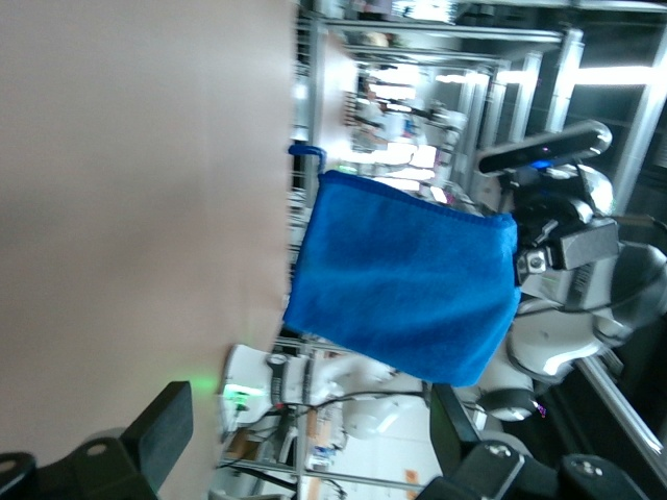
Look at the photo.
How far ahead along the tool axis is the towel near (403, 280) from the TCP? 98 millimetres
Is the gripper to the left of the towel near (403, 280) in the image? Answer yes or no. Yes
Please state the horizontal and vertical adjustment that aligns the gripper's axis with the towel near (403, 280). 53 millimetres to the right and 37 millimetres up
